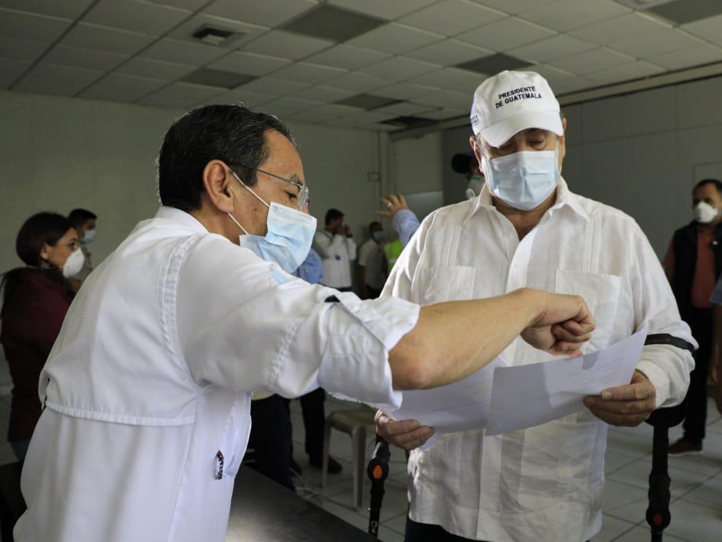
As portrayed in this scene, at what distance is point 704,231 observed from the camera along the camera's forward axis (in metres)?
4.44

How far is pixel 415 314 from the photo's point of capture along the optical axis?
695 millimetres

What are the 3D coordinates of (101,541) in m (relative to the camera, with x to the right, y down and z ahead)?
(-0.34, 0.36, 0.80)

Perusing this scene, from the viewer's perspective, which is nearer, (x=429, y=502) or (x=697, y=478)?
(x=429, y=502)

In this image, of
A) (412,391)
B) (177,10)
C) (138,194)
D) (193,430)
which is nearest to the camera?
(193,430)

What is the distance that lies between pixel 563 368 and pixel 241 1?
4183 mm

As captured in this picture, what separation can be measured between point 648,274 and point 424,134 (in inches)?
337

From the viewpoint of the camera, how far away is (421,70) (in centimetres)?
636

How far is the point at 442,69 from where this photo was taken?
6331 millimetres

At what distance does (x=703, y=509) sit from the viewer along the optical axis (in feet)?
10.6

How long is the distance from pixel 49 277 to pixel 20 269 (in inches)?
5.0

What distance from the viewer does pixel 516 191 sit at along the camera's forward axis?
58.1 inches

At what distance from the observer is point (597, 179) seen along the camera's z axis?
7693 mm

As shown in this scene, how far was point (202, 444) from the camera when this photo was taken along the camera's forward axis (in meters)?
0.84

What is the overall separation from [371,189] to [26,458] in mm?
9108

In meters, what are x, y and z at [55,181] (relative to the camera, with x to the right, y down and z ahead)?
(-3.53, -1.03, 6.98)

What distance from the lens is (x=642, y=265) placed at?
4.34 feet

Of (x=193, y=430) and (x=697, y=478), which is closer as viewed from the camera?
(x=193, y=430)

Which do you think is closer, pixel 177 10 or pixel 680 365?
pixel 680 365

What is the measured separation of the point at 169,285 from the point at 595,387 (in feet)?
2.53

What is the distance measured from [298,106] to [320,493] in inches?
220

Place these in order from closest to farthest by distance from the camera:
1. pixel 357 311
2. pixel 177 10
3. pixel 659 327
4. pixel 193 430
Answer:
pixel 357 311 < pixel 193 430 < pixel 659 327 < pixel 177 10

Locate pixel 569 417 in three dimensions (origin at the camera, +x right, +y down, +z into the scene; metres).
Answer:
(0.46, 0.33, 1.33)
